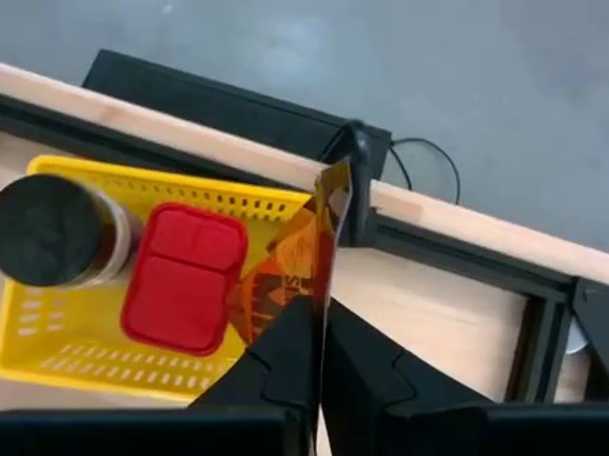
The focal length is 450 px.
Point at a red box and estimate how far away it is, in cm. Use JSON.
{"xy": [183, 273], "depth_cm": 19.9}
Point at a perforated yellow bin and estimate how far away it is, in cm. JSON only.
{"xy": [68, 357], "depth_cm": 24.5}
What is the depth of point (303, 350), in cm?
7.7
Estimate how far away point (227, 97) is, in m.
0.629
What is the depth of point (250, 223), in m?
0.280
